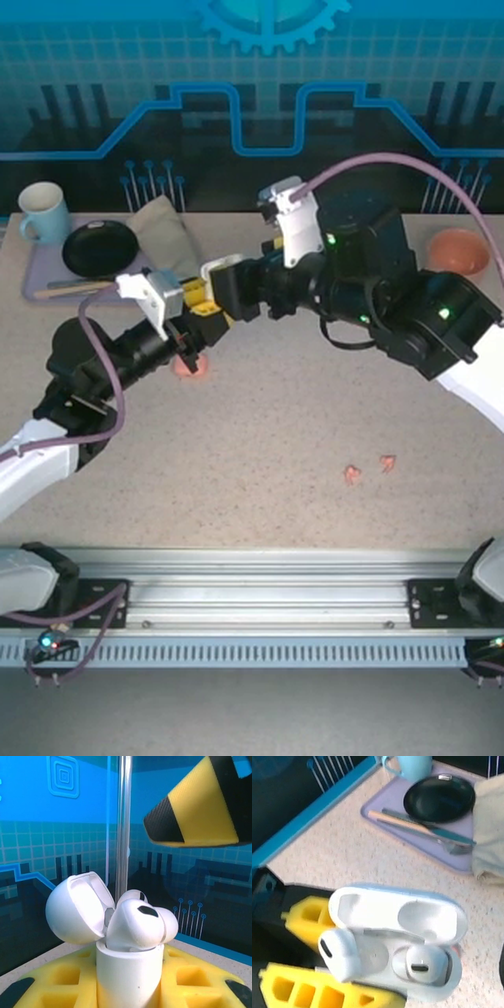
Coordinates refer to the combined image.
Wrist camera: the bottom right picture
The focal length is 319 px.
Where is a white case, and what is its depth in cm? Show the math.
Position in the image: (393, 941)
Endpoints: (382, 988), (405, 889)
Size in the image = √((405 − 382)² + (988 − 889)²) = 102 px
Actual size ≈ 4.3 cm
Distance from the camera = focal length × actual size ÷ size in the image = 319 × 4.3 ÷ 102 = 13.4 cm
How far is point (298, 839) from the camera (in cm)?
73.7
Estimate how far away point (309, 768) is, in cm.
77.8
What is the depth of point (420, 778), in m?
0.74
